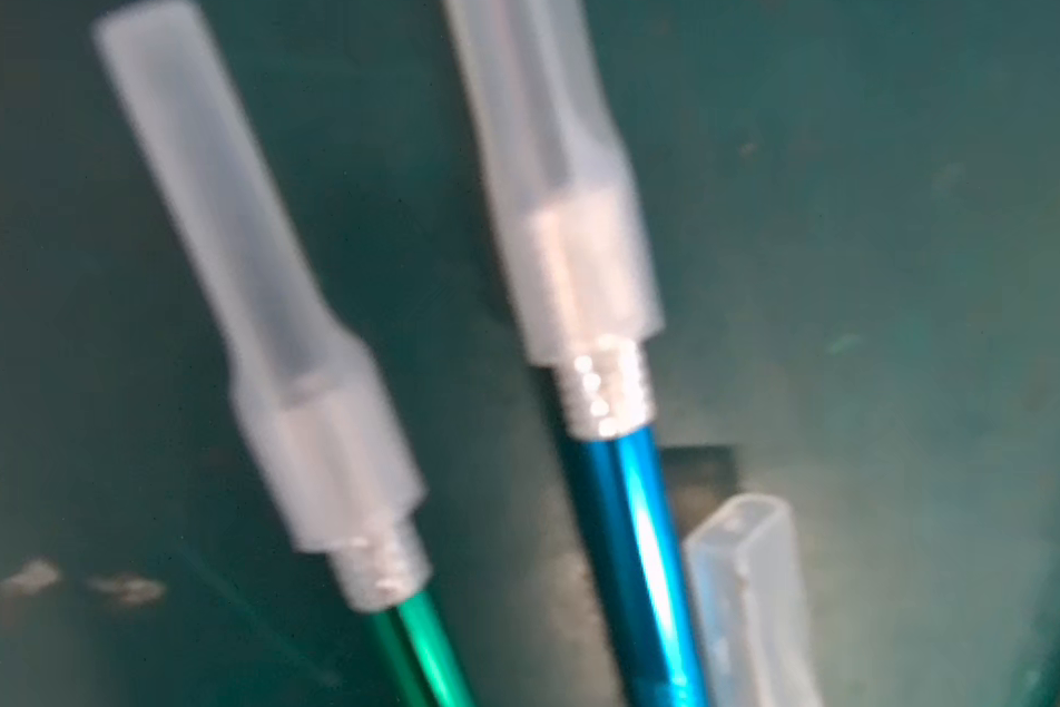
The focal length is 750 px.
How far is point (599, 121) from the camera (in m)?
0.064
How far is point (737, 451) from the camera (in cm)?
8.2
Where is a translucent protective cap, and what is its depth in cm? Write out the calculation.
Position in the image: (565, 208)
Opposite edges: (461, 68), (588, 38)
Span in pixels = √((588 − 461)² + (68 − 38)²) = 130 px
True span ≈ 1.1 cm
Distance from the camera = focal length × true span / span in pixels = 750 × 1.1 / 130 = 6.3 cm
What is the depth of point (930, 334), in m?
0.081
